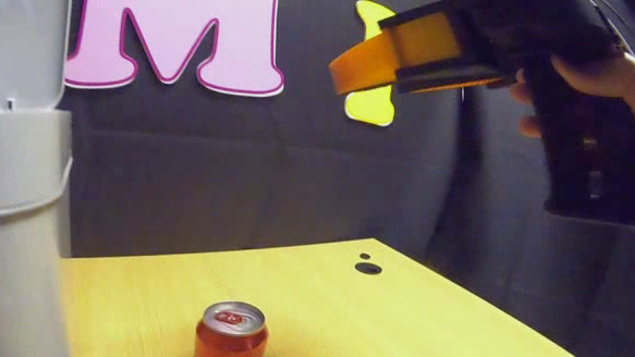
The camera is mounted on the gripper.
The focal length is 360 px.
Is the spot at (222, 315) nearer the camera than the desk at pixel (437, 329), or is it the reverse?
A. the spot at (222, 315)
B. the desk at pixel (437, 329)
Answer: A.
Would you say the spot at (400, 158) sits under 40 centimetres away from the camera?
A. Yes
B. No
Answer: B.
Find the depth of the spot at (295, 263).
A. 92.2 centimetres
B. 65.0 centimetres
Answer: B.
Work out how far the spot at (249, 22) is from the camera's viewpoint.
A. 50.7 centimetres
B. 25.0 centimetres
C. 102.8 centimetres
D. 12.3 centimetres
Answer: A.
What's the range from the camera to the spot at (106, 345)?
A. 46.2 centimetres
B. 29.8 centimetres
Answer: B.
